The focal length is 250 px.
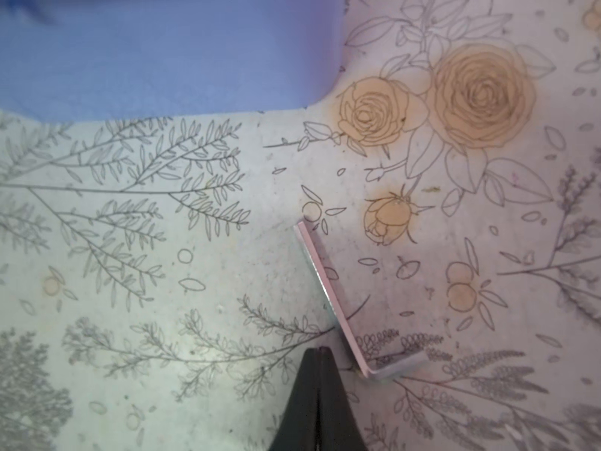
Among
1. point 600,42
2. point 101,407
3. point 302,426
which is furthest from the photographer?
point 101,407

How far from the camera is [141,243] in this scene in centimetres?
11.2

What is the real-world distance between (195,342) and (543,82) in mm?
166

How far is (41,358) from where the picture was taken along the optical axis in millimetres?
119

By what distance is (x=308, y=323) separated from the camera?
10.0 cm

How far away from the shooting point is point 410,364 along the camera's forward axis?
0.094 meters

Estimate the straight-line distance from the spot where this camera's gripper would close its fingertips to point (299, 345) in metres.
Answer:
0.009

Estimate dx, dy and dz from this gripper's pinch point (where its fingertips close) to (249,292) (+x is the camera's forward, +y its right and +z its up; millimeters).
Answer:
(9, -26, 23)

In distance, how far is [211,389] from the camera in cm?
10.6

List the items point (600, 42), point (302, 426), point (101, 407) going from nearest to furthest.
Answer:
1. point (302, 426)
2. point (600, 42)
3. point (101, 407)

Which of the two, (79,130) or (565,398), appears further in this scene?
(79,130)

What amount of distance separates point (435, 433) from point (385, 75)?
0.130 m

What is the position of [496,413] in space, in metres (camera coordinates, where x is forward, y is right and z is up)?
(0.089, 0.072, -0.064)

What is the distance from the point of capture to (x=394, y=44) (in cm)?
9.7

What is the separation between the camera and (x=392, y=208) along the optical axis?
96 millimetres

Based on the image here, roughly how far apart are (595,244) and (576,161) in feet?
0.095

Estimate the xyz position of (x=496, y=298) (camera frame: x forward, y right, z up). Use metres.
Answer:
(0.089, 0.073, -0.025)

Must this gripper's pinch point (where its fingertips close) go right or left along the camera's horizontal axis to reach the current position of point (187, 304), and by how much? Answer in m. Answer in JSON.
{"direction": "left", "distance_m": 0.052}

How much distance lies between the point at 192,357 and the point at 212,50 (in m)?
0.106

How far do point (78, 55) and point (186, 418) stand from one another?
12.7cm

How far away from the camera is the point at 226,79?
0.091 m

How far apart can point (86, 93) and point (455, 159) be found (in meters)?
0.142

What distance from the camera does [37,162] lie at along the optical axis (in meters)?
0.121

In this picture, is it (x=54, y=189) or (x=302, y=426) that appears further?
(x=54, y=189)

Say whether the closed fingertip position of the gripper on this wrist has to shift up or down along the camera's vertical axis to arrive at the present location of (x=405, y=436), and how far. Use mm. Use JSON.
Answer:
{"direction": "down", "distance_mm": 26}

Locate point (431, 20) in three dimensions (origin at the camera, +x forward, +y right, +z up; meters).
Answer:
(0.095, 0.052, 0.076)
